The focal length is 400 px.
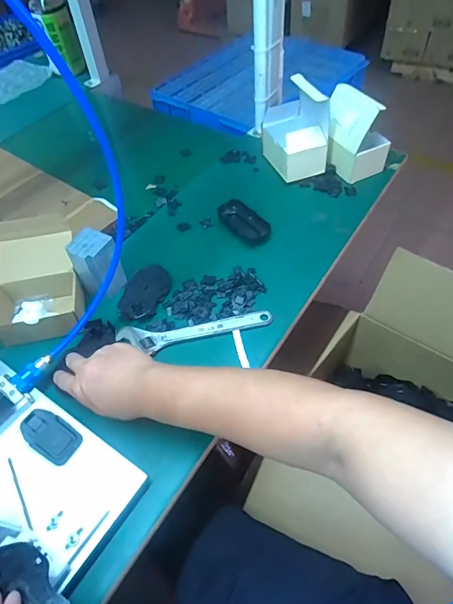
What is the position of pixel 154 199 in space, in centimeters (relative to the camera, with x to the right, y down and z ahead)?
(-14.8, -21.2, 81.6)

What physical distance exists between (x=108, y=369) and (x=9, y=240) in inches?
12.61

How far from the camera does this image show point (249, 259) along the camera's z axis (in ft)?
2.28

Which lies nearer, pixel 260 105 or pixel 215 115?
pixel 260 105

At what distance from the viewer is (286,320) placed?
625 mm

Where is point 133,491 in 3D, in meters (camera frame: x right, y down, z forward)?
(-0.107, 0.217, 0.454)

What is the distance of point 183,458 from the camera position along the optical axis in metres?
0.50

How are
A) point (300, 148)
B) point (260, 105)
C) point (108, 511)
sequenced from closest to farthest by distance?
point (108, 511)
point (300, 148)
point (260, 105)

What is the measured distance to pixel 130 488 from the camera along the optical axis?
455mm

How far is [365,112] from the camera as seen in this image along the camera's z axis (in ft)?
2.38

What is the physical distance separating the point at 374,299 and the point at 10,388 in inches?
28.45

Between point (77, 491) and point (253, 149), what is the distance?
743 millimetres

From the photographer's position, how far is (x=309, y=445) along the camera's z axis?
0.36 m

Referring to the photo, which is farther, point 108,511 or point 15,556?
point 108,511

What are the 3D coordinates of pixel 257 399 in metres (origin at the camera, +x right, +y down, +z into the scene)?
(0.029, 0.093, 0.377)

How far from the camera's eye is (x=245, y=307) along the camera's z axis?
0.62 m

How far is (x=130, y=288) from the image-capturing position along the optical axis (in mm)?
660

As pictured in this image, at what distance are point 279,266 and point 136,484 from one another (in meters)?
0.41

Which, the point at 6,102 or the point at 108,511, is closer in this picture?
the point at 108,511

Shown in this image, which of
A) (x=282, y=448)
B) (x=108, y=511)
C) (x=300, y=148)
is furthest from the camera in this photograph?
(x=300, y=148)

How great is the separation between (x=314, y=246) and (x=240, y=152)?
0.32m

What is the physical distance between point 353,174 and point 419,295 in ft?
0.94

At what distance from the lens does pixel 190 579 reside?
1.876ft
